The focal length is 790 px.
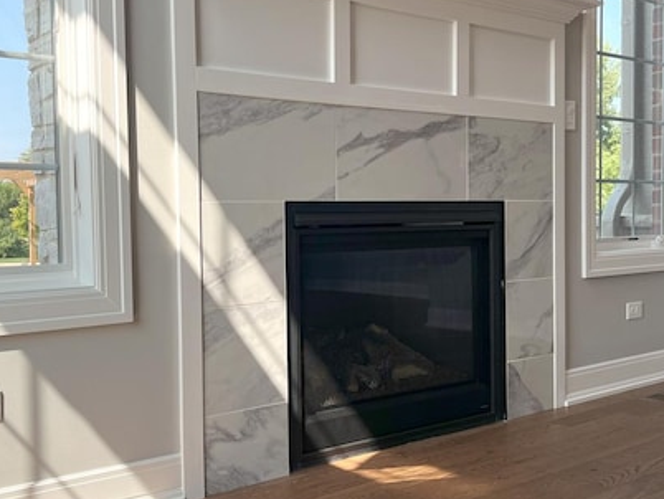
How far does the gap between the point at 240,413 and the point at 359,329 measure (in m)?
0.70

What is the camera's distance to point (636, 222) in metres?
4.73

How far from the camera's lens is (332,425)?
10.1ft

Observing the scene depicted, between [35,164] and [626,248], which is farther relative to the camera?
[626,248]

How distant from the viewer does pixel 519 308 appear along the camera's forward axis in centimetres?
374

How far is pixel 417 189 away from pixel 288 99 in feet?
2.46

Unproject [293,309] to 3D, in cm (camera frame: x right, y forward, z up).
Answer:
(-15, 295, -23)

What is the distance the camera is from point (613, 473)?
9.75ft

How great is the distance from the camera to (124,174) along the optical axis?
98.3 inches

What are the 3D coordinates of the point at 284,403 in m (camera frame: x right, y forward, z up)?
(-0.17, 2.90, -0.57)

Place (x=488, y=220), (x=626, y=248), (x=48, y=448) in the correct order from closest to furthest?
(x=48, y=448)
(x=488, y=220)
(x=626, y=248)

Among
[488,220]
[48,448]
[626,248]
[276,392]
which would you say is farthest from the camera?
[626,248]

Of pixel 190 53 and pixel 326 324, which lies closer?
pixel 190 53

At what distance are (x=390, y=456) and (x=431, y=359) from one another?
554 mm

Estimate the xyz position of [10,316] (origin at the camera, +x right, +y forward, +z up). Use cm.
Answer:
(-95, 228, -20)

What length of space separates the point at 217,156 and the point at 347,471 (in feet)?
4.14

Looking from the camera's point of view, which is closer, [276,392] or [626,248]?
[276,392]

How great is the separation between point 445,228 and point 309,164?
2.60 ft

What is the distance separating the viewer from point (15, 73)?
2426mm

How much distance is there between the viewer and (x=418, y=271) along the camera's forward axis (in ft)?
11.3

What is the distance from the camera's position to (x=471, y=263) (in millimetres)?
3643

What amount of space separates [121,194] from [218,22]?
71 centimetres

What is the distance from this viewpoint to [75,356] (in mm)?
2424
